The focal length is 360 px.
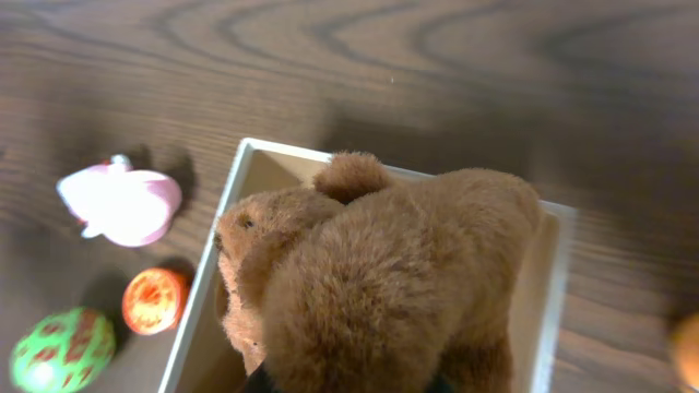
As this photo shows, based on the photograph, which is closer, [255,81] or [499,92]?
[499,92]

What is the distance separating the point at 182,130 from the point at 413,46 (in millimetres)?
238

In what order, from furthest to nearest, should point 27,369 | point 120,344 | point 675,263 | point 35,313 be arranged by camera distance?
point 35,313
point 120,344
point 27,369
point 675,263

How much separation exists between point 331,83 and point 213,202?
0.510ft

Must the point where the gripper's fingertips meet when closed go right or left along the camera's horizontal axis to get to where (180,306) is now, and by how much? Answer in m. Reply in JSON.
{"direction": "left", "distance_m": 0.138}

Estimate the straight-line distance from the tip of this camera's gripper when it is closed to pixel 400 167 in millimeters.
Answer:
215

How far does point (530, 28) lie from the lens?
0.298m

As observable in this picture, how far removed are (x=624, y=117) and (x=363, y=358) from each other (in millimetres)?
304

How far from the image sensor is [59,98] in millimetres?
402

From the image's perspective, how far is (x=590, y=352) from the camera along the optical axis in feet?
0.787

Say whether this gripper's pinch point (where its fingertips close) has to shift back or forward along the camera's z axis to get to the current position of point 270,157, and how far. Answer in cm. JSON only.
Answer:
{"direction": "forward", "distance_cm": 13.4}

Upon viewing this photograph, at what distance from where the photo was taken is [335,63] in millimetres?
332

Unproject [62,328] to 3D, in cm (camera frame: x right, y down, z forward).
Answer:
(-22.3, 10.5, 27.6)

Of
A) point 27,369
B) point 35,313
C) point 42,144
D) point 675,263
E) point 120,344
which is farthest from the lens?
point 42,144

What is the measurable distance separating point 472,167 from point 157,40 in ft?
1.175

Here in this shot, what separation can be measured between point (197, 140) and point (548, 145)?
314 mm

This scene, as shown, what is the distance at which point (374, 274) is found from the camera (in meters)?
0.073

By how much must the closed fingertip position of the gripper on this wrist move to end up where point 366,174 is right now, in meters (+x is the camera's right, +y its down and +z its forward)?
(0.006, -0.041, 0.013)

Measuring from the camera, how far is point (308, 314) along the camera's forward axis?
0.227 ft

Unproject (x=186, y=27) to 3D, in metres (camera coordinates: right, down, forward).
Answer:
(-0.174, -0.182, 0.383)

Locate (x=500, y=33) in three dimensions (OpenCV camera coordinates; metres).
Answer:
(0.133, -0.139, 0.303)

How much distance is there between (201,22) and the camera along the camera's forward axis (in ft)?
1.245

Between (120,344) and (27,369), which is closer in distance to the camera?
(27,369)

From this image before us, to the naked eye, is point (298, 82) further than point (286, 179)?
Yes

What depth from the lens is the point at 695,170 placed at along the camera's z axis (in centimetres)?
25.0

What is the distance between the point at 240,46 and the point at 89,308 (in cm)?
29.5

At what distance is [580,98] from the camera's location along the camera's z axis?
0.909ft
